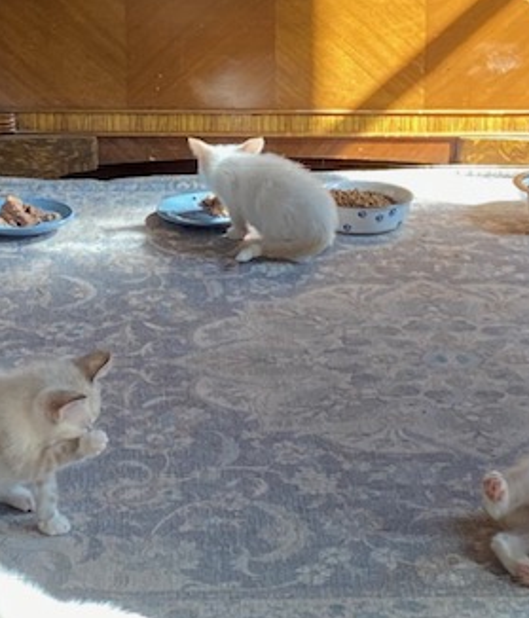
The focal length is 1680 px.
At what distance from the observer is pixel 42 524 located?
2.29 meters

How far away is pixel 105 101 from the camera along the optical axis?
13.7ft

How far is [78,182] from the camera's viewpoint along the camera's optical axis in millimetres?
4183

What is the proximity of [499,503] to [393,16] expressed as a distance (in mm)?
2114

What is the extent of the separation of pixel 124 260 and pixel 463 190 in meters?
0.99

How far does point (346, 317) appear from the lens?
3.18 m

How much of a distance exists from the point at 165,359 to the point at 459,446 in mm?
598

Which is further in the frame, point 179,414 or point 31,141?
point 31,141

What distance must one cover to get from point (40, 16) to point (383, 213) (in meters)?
1.06

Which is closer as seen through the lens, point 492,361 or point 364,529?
point 364,529

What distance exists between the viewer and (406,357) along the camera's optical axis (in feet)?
9.75

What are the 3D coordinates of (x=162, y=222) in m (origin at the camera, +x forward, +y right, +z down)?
(3.78, -0.23, -0.19)

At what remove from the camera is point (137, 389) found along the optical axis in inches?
110

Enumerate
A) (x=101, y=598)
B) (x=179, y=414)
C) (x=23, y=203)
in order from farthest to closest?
(x=23, y=203) → (x=179, y=414) → (x=101, y=598)

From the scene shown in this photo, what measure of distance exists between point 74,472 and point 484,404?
708 millimetres

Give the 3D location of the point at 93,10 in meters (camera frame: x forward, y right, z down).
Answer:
(4.12, -0.42, -0.74)

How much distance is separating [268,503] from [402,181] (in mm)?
1909

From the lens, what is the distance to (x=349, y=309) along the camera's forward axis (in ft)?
10.6

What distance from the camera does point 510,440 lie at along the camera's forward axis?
8.61 feet

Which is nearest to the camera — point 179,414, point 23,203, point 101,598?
point 101,598

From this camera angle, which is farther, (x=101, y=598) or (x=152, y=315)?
(x=152, y=315)

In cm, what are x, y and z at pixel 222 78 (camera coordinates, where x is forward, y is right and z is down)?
(418, -10, -58)

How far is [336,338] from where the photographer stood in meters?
3.07
